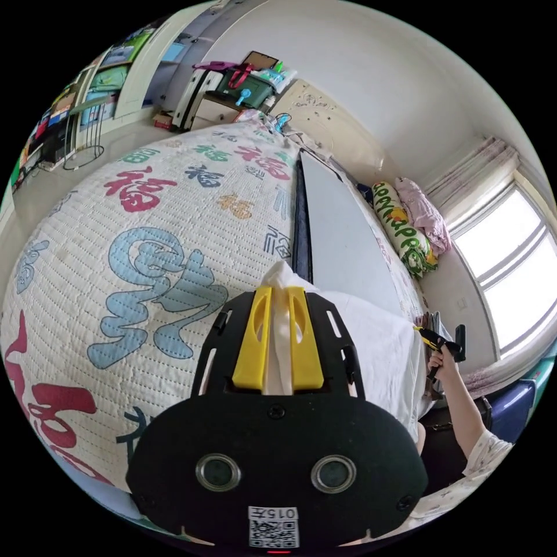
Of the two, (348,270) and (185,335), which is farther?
(348,270)

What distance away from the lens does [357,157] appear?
2.164m

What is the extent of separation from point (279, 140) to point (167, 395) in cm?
201.4

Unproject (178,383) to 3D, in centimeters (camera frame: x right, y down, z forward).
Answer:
(-15.2, 14.7, 18.7)

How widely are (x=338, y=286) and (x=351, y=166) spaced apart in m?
3.007

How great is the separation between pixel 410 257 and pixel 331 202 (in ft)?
5.309

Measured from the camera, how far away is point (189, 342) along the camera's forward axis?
8.94 inches

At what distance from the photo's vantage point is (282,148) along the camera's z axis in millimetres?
1070

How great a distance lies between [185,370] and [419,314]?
1897 millimetres

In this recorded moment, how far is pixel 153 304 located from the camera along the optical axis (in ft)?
0.723

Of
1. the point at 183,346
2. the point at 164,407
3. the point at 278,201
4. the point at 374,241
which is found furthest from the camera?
the point at 374,241

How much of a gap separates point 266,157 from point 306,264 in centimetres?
77.6

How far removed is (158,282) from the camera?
0.240m

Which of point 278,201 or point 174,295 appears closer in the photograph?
point 174,295

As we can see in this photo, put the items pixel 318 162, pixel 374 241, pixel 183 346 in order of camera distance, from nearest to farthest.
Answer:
pixel 183 346
pixel 374 241
pixel 318 162

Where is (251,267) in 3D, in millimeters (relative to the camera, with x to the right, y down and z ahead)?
(-67, -37, 360)

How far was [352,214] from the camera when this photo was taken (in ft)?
3.301

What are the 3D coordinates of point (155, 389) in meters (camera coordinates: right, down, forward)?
(-0.181, 0.151, 0.162)

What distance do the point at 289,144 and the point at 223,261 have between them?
67.76 inches

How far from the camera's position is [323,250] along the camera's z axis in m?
0.519

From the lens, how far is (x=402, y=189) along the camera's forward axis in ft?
6.050

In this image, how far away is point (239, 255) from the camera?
0.360 metres

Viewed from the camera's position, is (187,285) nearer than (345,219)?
Yes
